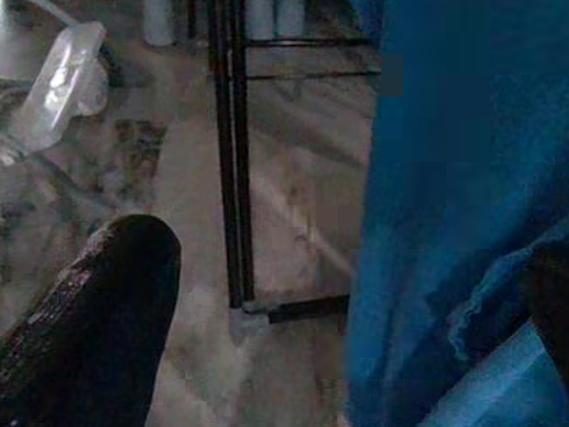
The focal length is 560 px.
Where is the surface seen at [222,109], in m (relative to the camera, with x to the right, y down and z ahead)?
(-0.073, -0.126, 0.679)

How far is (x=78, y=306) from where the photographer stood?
0.07m

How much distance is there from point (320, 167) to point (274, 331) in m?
0.38

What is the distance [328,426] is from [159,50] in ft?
3.00

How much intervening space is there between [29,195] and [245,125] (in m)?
0.47

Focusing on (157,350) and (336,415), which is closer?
(157,350)

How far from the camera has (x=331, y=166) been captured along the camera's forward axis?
1.10 metres

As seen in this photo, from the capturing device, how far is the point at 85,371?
2.54 inches

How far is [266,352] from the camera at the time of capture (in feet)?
2.65

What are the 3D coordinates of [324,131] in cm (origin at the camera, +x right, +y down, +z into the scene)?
(8.6, -17.3, 116.6)

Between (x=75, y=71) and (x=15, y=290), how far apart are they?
35.6 cm

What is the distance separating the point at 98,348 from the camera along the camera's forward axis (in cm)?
6.8

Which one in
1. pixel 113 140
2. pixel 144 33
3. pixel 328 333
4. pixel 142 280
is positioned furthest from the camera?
pixel 144 33

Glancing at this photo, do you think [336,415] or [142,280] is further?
[336,415]

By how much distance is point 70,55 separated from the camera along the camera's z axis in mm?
943

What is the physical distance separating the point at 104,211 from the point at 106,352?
0.86 m

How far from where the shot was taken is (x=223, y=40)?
644 millimetres

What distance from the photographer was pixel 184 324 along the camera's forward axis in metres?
0.83

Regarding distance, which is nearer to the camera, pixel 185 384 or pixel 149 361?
pixel 149 361

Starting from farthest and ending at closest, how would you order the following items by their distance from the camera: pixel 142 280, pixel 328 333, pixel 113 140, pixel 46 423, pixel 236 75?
pixel 113 140, pixel 328 333, pixel 236 75, pixel 142 280, pixel 46 423

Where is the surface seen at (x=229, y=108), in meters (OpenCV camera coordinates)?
(-0.065, -0.127, 0.679)

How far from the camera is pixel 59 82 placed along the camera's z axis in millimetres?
903
